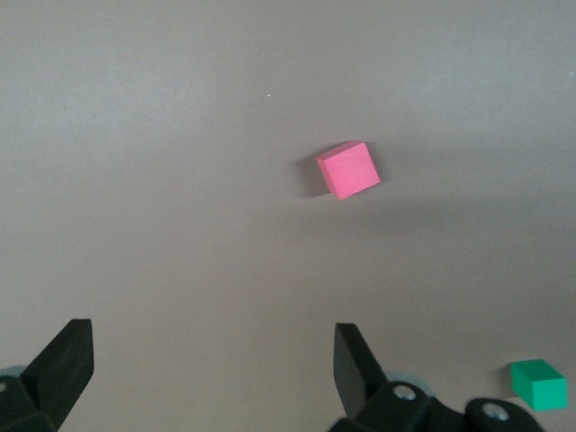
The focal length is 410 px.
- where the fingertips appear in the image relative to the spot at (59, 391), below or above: above
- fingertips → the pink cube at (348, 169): 42.5 cm
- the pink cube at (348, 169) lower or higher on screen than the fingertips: higher
